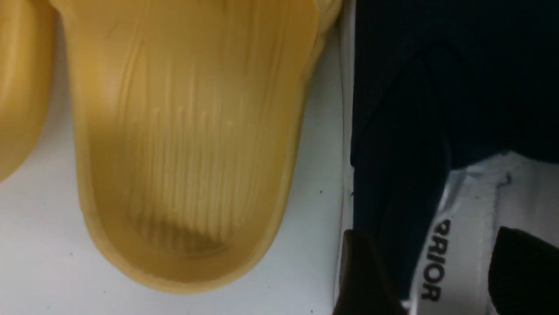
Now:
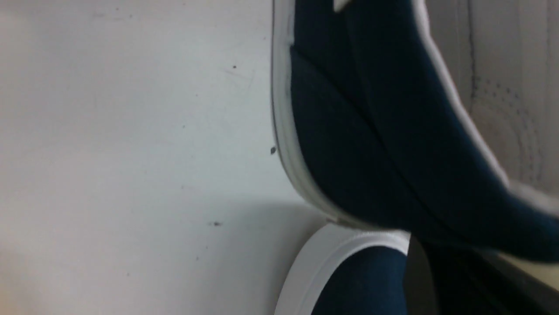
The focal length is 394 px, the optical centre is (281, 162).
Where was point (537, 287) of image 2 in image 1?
on the gripper
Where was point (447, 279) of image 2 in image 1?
on the gripper
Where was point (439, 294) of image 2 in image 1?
on the gripper
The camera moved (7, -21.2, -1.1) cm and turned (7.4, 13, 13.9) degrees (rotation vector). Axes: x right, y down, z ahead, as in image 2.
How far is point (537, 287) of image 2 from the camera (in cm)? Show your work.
Match in image 1: it moves with the camera, so can't triangulate
Depth ≈ 8.3 cm
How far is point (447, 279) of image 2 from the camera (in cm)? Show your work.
Match in image 1: it moves with the camera, so can't triangulate
Depth ≈ 8.7 cm
